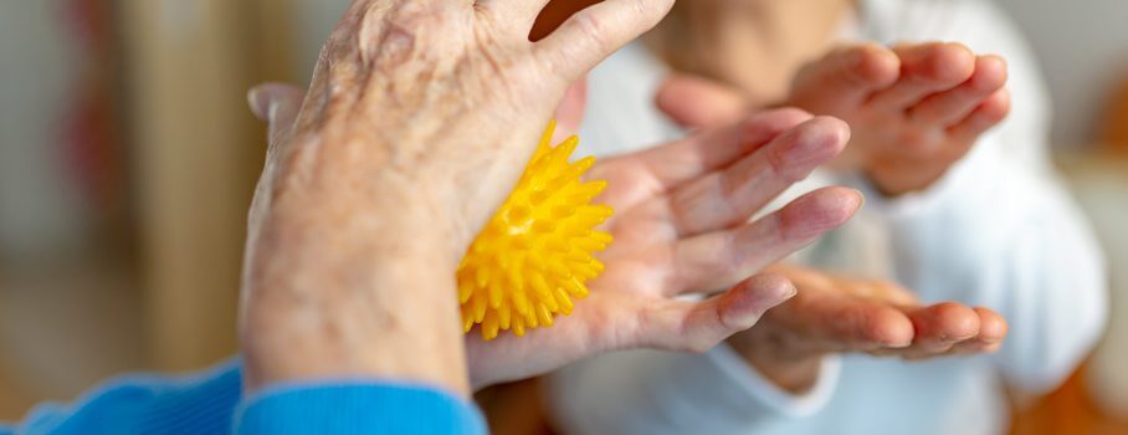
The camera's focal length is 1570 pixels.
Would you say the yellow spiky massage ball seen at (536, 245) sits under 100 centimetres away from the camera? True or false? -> True
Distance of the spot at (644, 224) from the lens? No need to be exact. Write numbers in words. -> Sixty-six centimetres
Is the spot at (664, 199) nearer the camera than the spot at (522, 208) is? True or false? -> False
